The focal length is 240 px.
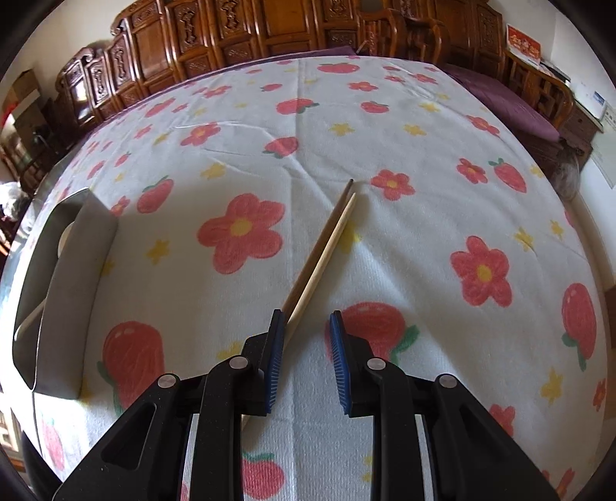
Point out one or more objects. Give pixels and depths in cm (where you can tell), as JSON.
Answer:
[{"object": "pale wooden chopsticks", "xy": [323, 251], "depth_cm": 15.3}, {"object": "grey rectangular metal tray", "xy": [57, 292]}]

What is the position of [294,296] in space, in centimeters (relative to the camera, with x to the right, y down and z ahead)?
(-0.7, 2.1, 14.0)

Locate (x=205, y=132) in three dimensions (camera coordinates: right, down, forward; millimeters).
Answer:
(-130, -164, 253)

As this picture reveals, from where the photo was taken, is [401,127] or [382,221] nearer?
[382,221]

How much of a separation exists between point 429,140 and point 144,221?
0.984 ft

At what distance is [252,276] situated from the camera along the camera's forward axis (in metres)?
0.150

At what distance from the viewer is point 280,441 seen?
0.101 meters

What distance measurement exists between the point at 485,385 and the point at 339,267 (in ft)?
0.407

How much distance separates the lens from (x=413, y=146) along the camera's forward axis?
19.8cm

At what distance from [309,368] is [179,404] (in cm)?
7.4

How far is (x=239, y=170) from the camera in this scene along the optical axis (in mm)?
203

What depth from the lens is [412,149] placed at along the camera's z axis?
0.642ft

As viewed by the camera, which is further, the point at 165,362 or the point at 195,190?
the point at 195,190

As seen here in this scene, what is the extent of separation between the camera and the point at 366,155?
19.4 cm

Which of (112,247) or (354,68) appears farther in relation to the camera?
(354,68)

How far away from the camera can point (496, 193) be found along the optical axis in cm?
16.3

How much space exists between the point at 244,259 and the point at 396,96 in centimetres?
30.1

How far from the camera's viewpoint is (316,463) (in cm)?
9.3
